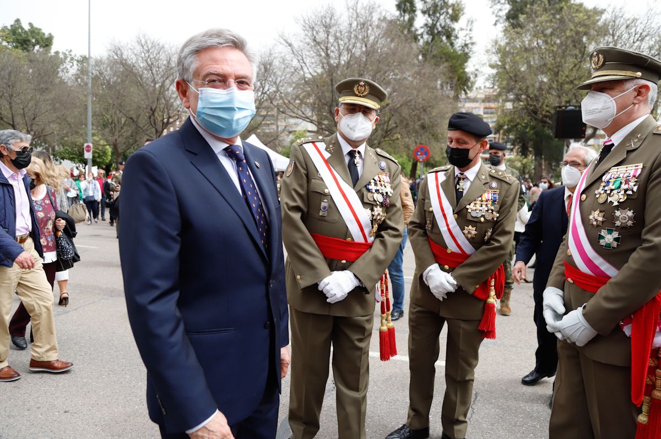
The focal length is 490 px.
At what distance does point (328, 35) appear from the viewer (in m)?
23.1

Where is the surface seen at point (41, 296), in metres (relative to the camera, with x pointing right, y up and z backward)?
(-2.49, -0.67, -4.24)

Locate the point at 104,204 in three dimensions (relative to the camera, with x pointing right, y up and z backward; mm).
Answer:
(-8008, 536, -17406)

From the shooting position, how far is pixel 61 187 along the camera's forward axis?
17.4ft

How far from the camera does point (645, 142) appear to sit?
2.21m

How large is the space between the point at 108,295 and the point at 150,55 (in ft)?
76.9

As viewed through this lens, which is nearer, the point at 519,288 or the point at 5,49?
the point at 519,288

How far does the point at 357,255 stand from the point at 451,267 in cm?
70

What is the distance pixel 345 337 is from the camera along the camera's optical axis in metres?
3.02

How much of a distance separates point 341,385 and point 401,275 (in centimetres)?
329

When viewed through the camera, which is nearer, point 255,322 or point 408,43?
point 255,322

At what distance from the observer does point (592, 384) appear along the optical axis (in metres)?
2.21

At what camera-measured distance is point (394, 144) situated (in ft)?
91.1

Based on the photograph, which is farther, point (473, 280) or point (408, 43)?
point (408, 43)

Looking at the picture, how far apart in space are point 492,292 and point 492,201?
602mm

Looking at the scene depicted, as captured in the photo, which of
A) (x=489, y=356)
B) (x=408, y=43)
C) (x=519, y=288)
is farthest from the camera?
(x=408, y=43)

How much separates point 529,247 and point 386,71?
2064cm

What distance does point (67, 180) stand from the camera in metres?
14.8

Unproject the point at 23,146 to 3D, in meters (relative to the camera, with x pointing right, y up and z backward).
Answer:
(-2.59, 0.62, -4.15)

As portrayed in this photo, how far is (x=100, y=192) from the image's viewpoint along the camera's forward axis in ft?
53.5

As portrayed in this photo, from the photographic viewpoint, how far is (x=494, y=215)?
320cm

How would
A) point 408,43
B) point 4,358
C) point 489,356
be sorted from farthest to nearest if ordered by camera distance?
point 408,43 > point 489,356 > point 4,358

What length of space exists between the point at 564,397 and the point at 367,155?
5.88 feet
